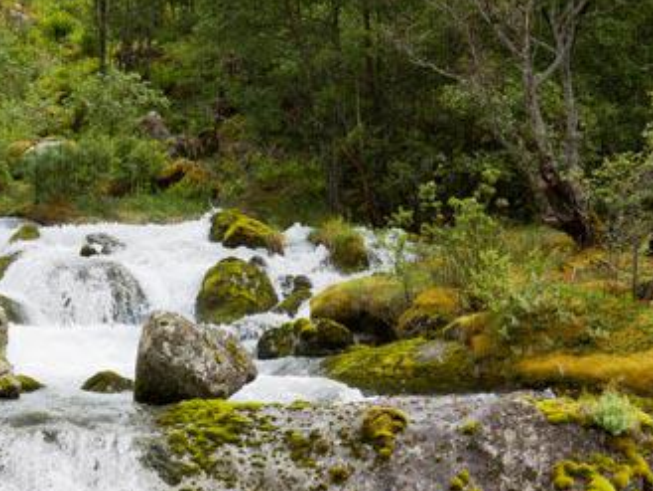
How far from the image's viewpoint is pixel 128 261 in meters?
19.9

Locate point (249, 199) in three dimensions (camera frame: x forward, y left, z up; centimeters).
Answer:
(2804, 216, 127)

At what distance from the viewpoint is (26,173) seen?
86.3 feet

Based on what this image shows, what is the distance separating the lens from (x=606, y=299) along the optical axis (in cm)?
1402

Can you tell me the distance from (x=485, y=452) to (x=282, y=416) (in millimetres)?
1898

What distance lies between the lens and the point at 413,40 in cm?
2191

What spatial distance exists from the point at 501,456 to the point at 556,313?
5.24 metres

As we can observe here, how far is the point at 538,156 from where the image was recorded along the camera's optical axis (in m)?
18.5

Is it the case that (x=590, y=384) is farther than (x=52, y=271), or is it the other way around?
(x=52, y=271)

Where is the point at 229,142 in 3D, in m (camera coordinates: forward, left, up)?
(32.44, 3.13, 3.31)

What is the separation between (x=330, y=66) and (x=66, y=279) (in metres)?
9.36

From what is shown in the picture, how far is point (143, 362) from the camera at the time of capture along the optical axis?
431 inches

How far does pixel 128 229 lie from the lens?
23308 mm

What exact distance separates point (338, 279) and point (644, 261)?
6106 millimetres

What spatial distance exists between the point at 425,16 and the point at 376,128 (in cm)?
354

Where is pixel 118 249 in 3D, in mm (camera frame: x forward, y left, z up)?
(21242, 4401, -85)

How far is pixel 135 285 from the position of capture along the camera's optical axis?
734 inches

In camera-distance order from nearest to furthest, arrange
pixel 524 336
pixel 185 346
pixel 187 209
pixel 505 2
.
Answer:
1. pixel 185 346
2. pixel 524 336
3. pixel 505 2
4. pixel 187 209

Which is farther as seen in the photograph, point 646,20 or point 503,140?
point 646,20

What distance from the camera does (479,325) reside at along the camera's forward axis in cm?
1361

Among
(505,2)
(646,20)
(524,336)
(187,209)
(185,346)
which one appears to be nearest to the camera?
(185,346)

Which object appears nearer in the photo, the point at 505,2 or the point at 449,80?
the point at 505,2

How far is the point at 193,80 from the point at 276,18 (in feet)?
36.4
